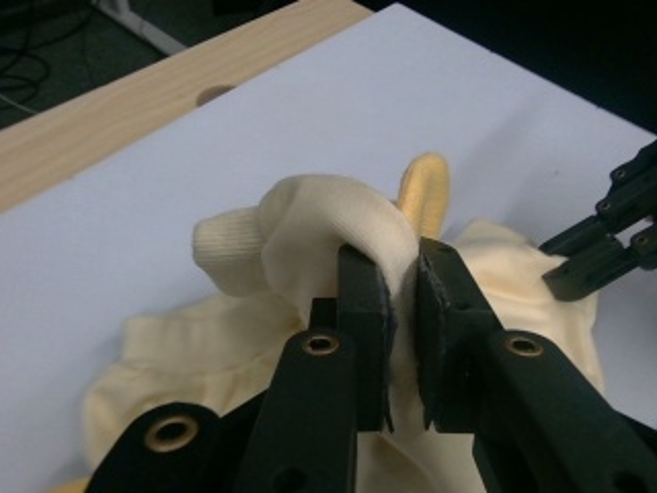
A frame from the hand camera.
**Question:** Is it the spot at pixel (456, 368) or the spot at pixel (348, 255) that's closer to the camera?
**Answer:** The spot at pixel (456, 368).

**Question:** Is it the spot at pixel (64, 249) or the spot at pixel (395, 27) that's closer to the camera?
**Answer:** The spot at pixel (64, 249).

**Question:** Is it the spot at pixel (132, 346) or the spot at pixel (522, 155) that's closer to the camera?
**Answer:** The spot at pixel (132, 346).

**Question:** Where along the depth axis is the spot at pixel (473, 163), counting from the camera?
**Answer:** Approx. 0.361 meters.

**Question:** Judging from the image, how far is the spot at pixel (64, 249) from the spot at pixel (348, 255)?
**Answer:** Approx. 0.240 meters.

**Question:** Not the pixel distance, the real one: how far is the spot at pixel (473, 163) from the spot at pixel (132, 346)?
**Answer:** Approx. 0.281 meters.

